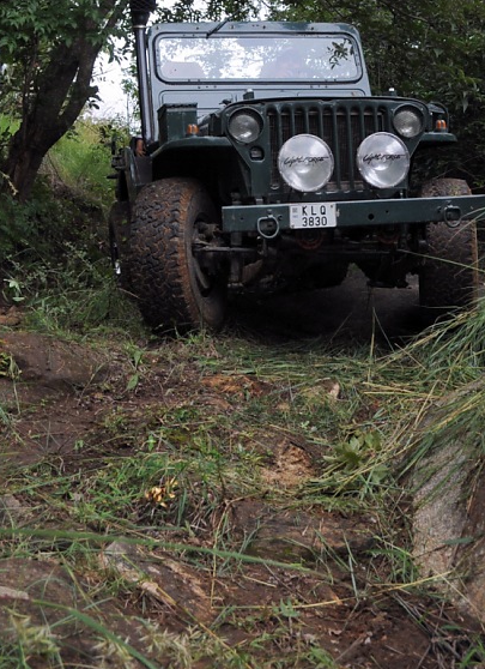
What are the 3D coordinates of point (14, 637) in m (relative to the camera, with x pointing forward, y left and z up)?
(1.55, 0.40, -0.54)

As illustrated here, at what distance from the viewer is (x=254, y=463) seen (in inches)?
104

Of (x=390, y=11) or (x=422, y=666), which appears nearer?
(x=422, y=666)

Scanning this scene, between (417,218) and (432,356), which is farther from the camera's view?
(417,218)

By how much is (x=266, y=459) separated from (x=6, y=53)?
3354 mm

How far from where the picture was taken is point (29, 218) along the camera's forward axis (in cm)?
593

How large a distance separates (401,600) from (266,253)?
2.18 m

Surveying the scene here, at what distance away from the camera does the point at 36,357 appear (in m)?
3.19

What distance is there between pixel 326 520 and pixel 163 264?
1.85m

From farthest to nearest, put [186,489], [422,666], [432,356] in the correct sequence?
[432,356]
[186,489]
[422,666]

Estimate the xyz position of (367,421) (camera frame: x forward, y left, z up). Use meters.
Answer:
(2.92, -0.41, -0.29)

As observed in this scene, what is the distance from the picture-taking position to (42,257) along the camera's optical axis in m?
5.79

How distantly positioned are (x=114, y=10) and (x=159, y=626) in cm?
420

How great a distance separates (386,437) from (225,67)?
118 inches

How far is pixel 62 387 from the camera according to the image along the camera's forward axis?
125 inches

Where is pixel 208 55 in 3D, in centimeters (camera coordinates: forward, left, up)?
(504, 20, 164)

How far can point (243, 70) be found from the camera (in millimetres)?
5000

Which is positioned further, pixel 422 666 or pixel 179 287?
pixel 179 287

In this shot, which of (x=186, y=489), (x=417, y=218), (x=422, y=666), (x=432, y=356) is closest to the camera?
(x=422, y=666)

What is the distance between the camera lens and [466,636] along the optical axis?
1.82 metres

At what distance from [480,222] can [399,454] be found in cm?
263

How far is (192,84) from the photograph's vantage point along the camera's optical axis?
4993mm

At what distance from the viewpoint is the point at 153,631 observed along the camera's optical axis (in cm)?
172
